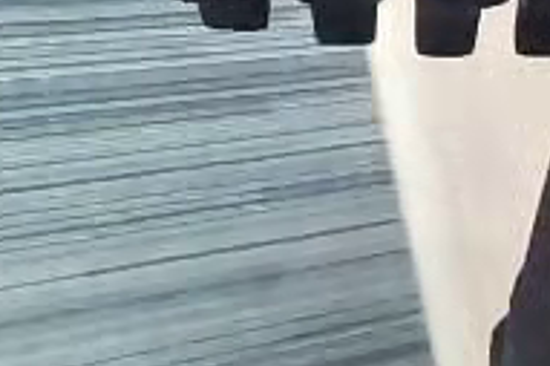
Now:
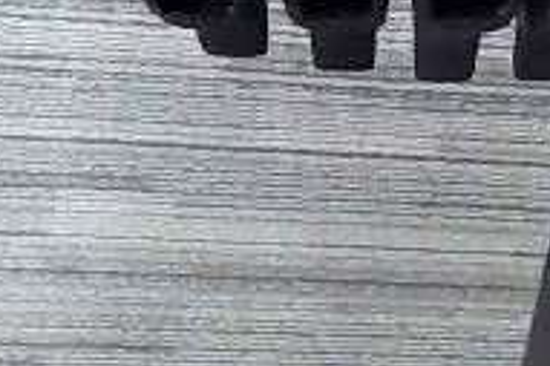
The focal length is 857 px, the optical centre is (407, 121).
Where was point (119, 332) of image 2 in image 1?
out of view
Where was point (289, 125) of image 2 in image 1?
out of view
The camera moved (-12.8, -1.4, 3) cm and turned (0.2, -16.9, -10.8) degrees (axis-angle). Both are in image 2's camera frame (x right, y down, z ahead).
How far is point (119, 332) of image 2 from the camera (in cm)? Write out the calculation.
In image 1: out of view, so can't triangulate
Depth ≈ 54.1 cm
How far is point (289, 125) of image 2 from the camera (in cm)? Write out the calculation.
In image 1: out of view, so can't triangulate
Depth ≈ 56.7 cm
